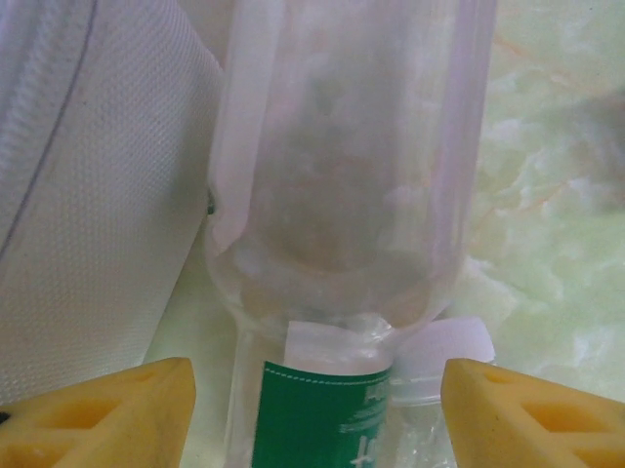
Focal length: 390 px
If I'm looking through this camera, how far away is the green label at (322, 429)?
A: 17.0 centimeters
B: 8.5 centimeters
-> B
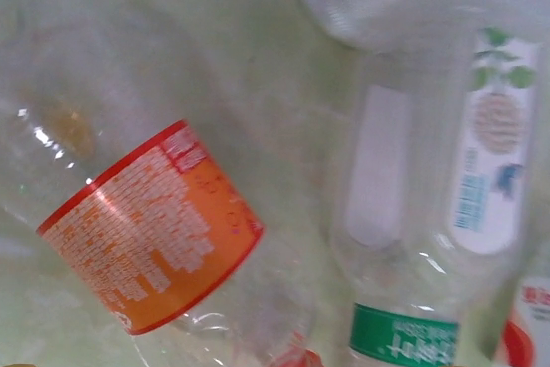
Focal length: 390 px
If I'm looking through this camera, how far away is the green-labelled bottle at (405, 300)?
A: 24.0 centimeters
B: 14.9 centimeters
-> B
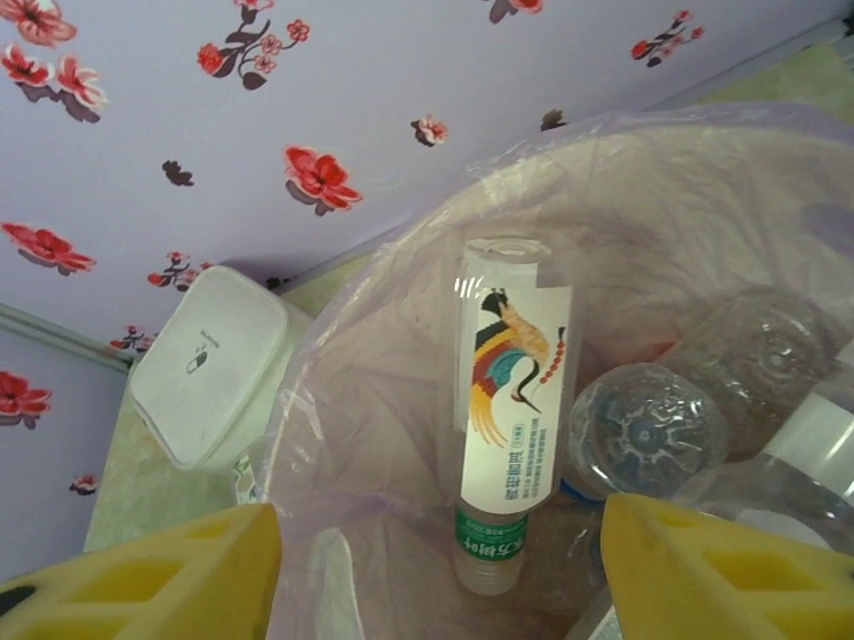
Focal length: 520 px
If I'm looking through this camera, how far away is the bird-labelled bottle at (514, 400)?
A: 33.6 centimeters
B: 74.2 centimeters
C: 49.9 centimeters
D: 22.7 centimeters
-> D
